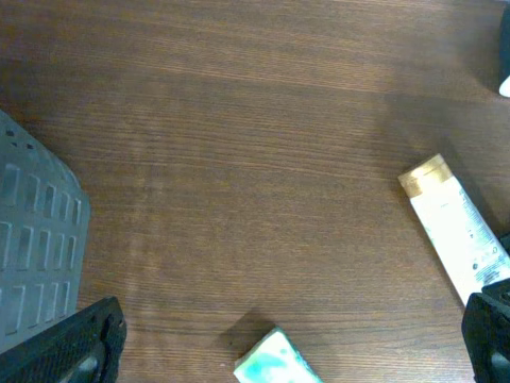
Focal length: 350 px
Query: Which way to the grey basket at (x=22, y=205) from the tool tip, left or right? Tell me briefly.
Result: Left, I think.
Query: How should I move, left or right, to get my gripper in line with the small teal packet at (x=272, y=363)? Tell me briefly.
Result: Easy: left.
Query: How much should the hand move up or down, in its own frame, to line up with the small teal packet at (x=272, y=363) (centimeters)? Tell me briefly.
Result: Jog 19.3cm down.
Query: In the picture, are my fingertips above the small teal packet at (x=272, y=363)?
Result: Yes.
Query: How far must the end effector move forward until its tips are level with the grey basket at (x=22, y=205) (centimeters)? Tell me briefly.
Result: Roughly 11.7cm.
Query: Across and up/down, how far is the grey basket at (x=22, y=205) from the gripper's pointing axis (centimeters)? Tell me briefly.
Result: It's 17.2cm left and 3.0cm down.
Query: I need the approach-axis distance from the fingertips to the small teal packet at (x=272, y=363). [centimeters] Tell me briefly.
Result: Around 13.2cm to go.
